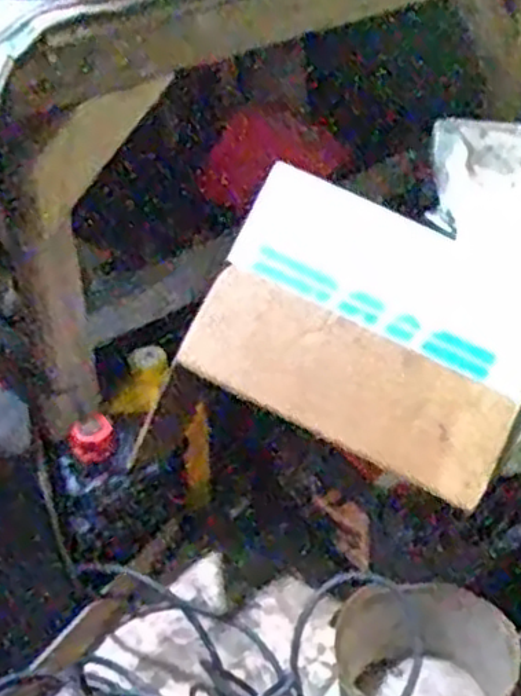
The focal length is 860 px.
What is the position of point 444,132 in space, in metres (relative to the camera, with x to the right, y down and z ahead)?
(0.215, -0.251, 0.973)

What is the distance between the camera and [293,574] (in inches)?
36.47

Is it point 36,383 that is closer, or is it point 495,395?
point 495,395

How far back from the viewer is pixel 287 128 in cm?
92.9

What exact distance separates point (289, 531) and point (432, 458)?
287mm

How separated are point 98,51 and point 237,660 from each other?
0.601 meters

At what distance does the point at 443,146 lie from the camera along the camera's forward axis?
0.976 metres

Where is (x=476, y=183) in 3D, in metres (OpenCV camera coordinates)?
(0.257, -0.196, 0.996)

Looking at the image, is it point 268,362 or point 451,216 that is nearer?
point 268,362

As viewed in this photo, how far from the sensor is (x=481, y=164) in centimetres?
102.0

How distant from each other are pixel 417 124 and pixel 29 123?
49.9 cm

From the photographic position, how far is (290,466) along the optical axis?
0.903 m

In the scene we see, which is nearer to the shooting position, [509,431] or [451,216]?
[509,431]

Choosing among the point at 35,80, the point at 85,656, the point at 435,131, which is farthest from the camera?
the point at 435,131

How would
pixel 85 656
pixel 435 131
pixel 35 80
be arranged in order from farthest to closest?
1. pixel 435 131
2. pixel 85 656
3. pixel 35 80

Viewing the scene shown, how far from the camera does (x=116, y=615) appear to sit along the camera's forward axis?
34.72 inches

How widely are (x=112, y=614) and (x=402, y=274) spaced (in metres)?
0.447

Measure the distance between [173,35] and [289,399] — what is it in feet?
1.067

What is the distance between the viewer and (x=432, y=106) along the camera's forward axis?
0.996 m

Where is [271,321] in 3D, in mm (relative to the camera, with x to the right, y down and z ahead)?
(10, -22, 697)

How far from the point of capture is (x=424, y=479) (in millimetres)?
676

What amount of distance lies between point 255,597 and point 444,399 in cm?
37.0

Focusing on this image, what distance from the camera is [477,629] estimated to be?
831 mm
